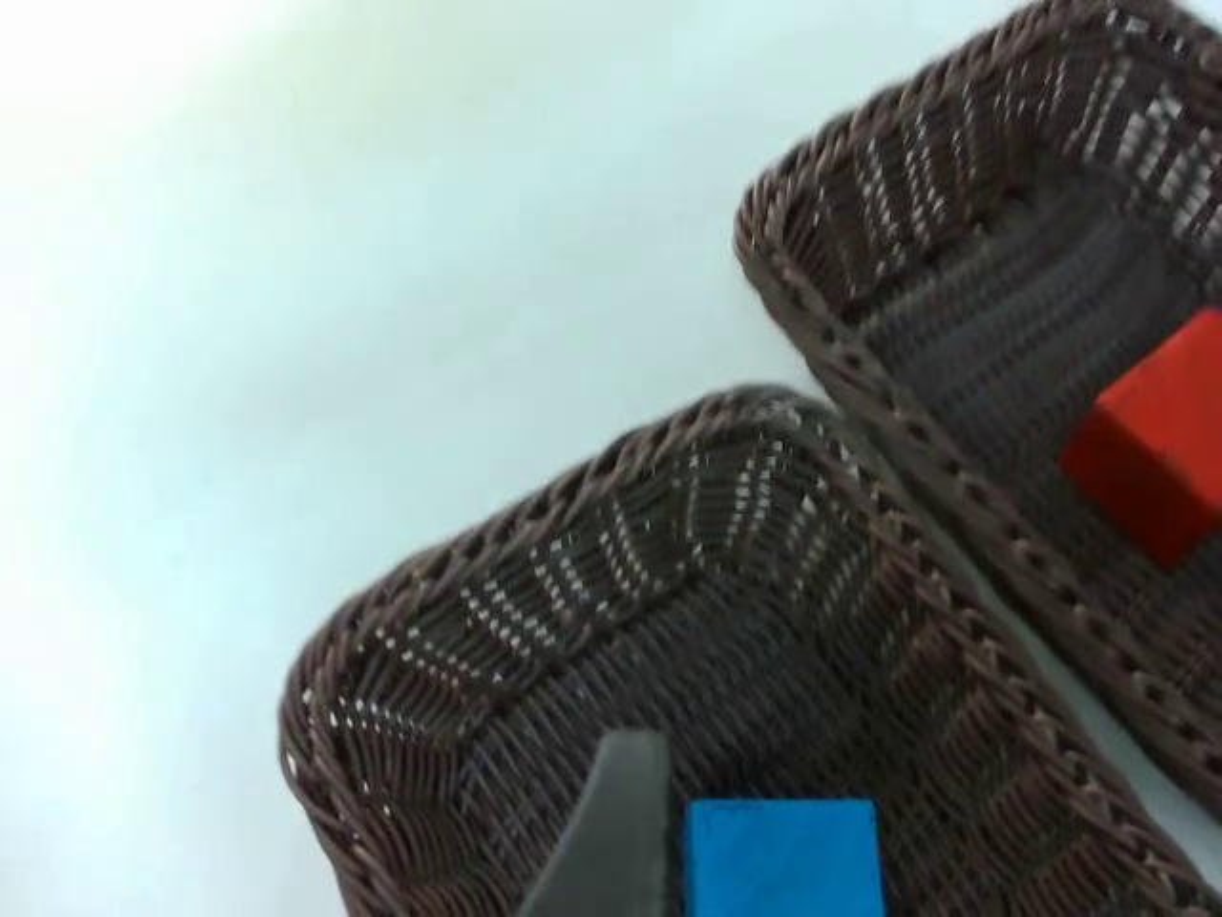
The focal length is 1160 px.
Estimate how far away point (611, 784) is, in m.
0.10
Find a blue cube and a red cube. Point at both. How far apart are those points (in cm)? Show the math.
Blue cube: at (778, 858), depth ≈ 30.9 cm
Red cube: at (1142, 453), depth ≈ 35.2 cm
Offset in the image plane ≈ 15.8 cm
Depth offset = 35.2 − 30.9 = 4.3 cm
Total distance = √(offset in the image plane² + depth offset²) = √(15.8² + 4.3²) = 16.4 cm
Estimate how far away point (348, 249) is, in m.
0.46
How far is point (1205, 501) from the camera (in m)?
0.34
